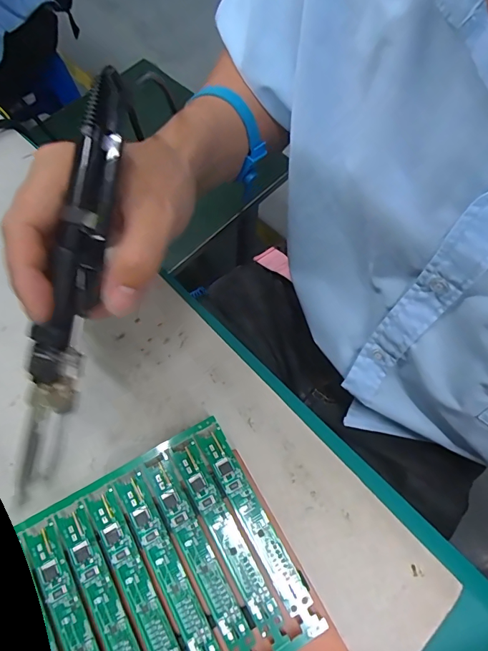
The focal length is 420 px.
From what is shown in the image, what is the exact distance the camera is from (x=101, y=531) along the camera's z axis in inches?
8.74

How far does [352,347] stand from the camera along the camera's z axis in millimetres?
379

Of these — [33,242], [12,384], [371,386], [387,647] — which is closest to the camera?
[33,242]

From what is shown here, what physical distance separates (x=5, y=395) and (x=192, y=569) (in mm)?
155

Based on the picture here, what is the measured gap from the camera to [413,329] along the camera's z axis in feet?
1.046

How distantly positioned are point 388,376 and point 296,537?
18.4cm

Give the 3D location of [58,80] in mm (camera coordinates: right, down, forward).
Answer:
(-436, -576, 984)

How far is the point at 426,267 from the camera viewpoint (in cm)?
28.7

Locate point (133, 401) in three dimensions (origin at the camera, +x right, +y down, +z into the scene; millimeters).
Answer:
(-70, 48, 266)

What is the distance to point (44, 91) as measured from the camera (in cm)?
96.4

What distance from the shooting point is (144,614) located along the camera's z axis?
20.9 centimetres

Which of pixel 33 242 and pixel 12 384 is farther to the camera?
pixel 12 384

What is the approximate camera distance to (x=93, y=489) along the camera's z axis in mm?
229

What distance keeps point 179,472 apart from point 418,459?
30.6 cm

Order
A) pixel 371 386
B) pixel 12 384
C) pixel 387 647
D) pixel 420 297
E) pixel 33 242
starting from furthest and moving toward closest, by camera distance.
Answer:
pixel 371 386, pixel 420 297, pixel 12 384, pixel 387 647, pixel 33 242

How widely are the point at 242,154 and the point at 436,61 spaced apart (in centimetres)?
16.1

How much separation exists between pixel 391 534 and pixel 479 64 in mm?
236

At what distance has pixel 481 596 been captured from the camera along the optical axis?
0.229 metres

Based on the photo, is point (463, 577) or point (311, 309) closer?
point (463, 577)

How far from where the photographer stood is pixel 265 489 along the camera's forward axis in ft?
0.802

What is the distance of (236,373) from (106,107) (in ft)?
0.546

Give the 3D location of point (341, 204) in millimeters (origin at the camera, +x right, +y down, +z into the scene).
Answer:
(75, -92, 320)
